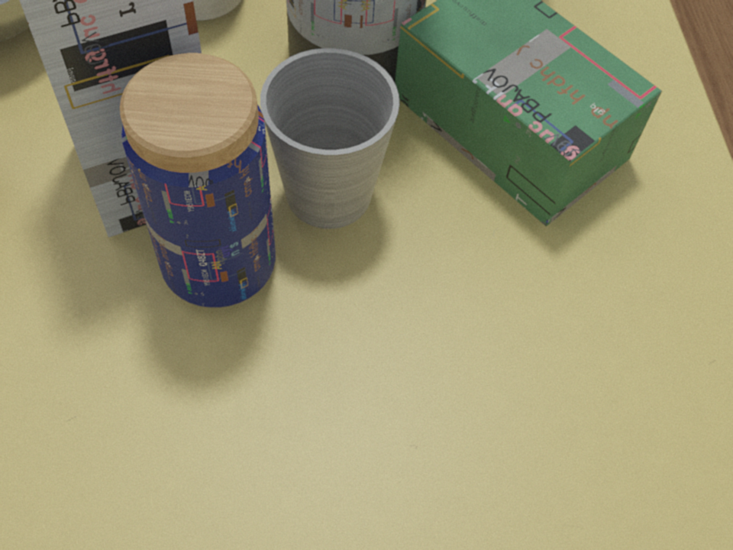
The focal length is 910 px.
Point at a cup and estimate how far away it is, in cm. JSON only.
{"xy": [329, 118], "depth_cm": 53.0}
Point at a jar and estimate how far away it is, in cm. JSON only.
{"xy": [201, 176], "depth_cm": 40.1}
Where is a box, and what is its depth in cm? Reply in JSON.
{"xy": [523, 97], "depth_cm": 50.8}
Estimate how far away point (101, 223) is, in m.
0.53
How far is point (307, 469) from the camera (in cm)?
46.1
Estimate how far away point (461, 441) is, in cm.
47.2
